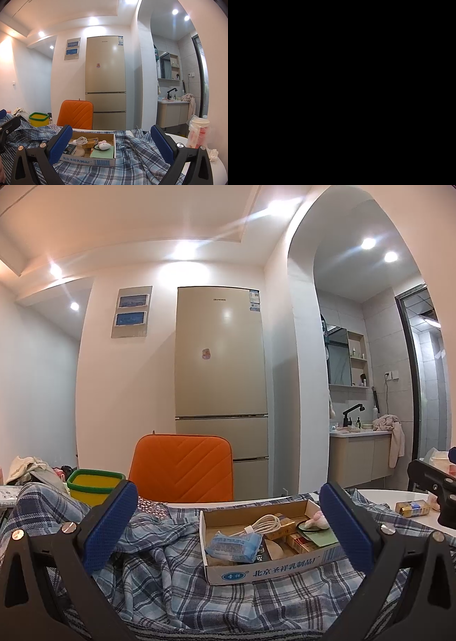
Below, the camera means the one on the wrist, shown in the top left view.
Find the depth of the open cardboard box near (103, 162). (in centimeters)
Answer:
22.6 cm
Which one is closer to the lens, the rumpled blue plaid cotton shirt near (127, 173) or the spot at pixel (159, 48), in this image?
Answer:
the rumpled blue plaid cotton shirt near (127, 173)
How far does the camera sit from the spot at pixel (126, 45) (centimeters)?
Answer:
173.4 cm
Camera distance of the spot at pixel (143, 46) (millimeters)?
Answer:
1286 mm
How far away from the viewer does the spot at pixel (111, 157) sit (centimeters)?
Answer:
23.0 cm
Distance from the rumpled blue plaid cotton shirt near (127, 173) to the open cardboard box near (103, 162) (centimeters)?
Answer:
8.2 cm
